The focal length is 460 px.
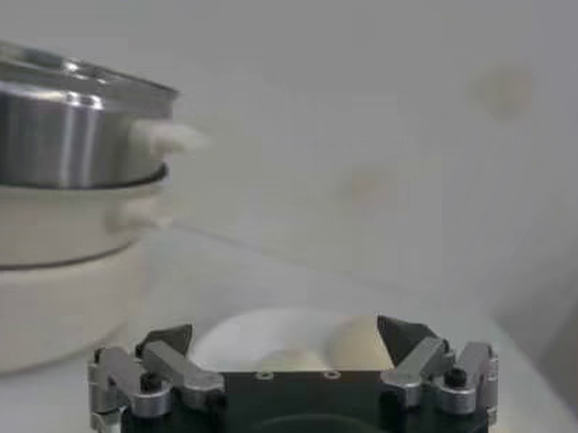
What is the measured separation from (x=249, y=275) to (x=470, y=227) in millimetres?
326

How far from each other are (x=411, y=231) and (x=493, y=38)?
28.0 cm

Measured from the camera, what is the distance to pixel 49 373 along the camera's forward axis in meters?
0.322

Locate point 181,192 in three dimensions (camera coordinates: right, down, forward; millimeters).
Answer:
(-160, -35, 680)

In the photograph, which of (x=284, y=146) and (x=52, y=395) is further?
(x=284, y=146)

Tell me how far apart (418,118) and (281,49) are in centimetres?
21.2

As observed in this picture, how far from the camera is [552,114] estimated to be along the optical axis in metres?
0.645

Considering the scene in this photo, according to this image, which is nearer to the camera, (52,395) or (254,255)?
(52,395)

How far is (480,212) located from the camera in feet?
2.208

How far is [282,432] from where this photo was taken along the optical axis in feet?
0.436

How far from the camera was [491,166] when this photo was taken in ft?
2.165

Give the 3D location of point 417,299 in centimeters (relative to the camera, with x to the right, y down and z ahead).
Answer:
(19.2, 12.4, 70.2)

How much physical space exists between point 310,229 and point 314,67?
0.227 m

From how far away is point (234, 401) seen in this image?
149mm

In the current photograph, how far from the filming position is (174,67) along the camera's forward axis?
0.652 m

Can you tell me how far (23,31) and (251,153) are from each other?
382mm

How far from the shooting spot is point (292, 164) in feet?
2.189

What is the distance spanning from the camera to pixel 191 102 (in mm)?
656

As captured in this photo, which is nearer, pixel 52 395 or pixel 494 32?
pixel 52 395

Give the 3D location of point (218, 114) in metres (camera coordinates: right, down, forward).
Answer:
(-0.102, -0.146, 0.657)

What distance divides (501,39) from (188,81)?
1.403ft
